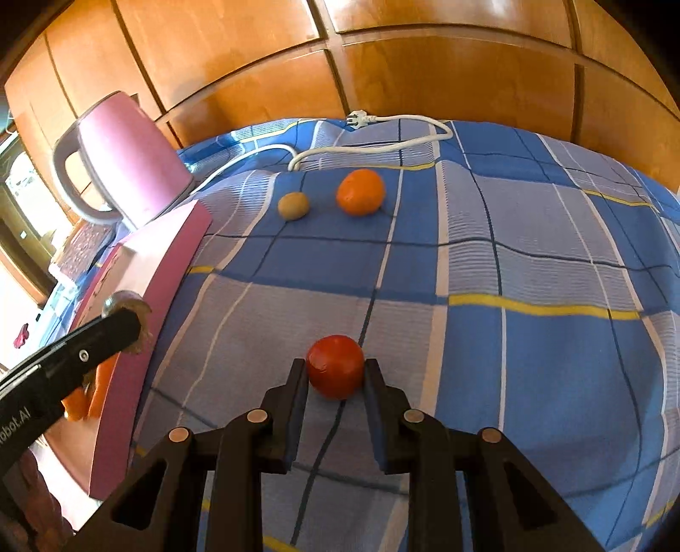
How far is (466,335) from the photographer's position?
0.417ft

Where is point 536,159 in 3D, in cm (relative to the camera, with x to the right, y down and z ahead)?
(23.4, -15.8, 20.4)

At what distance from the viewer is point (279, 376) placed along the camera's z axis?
0.456 feet

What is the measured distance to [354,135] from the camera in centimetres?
29.8

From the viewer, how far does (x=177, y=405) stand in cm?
13.8

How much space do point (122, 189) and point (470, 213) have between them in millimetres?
440

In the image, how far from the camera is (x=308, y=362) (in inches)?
4.65

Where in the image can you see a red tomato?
[335,363]

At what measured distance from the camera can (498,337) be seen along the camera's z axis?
0.12 metres

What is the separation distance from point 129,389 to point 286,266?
15.3 cm

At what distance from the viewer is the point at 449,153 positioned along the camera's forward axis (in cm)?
21.8

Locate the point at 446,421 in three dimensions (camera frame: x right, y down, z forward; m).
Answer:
(0.052, 0.058, 0.104)

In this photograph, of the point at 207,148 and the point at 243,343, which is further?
the point at 207,148

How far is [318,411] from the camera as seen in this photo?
0.400 feet

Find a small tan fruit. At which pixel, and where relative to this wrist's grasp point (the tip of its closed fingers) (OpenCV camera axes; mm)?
(293, 205), offset (-36, -115, 87)

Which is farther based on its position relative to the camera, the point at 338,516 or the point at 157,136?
the point at 157,136

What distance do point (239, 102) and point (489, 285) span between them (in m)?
0.48

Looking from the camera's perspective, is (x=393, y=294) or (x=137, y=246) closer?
(x=393, y=294)

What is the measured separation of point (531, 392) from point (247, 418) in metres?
0.13
